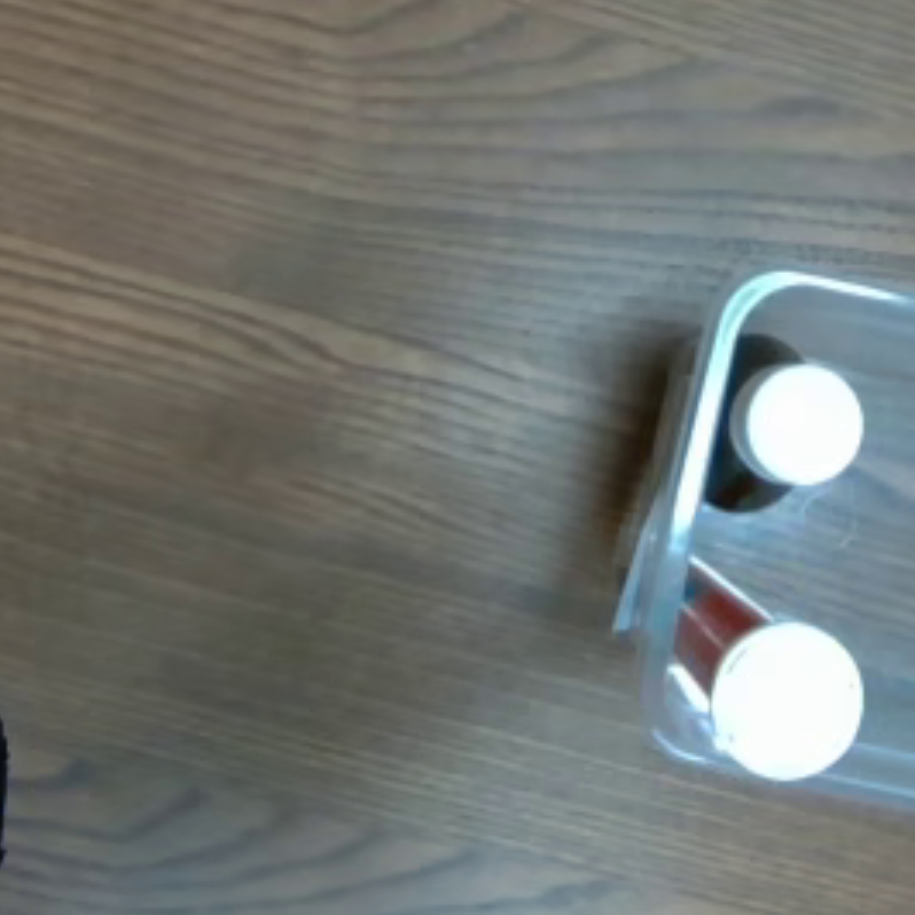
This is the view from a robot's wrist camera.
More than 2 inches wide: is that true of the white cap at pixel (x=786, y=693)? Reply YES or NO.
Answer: NO
